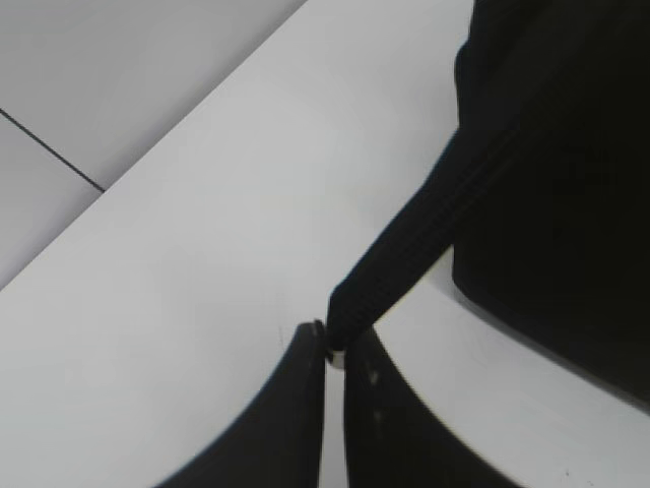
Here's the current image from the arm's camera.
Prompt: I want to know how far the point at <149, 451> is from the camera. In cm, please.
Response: Around 28.5 cm.

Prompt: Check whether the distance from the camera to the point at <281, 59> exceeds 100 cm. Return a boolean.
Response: False

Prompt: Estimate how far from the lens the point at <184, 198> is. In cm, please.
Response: Around 37.7 cm.

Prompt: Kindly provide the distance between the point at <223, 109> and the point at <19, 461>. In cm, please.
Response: Around 28.3 cm.

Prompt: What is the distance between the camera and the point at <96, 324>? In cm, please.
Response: Around 34.6 cm.

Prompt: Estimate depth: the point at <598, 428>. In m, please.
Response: Around 0.213 m.

